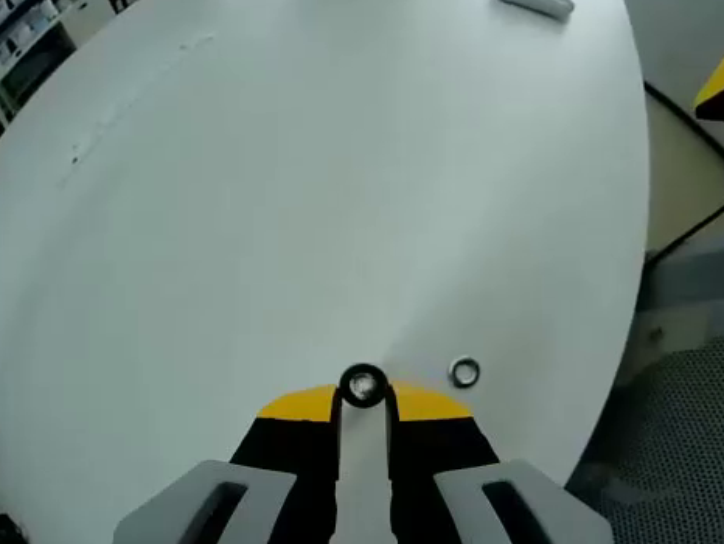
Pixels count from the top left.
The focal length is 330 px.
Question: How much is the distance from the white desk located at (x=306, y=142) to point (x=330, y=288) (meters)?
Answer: 0.129 m

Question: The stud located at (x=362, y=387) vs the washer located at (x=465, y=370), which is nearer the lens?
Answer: The stud

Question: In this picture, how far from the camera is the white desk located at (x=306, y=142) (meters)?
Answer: 0.258 m

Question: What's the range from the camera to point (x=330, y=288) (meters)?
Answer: 0.214 m

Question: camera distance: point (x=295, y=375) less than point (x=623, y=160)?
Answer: Yes

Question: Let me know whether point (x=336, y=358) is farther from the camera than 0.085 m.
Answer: Yes

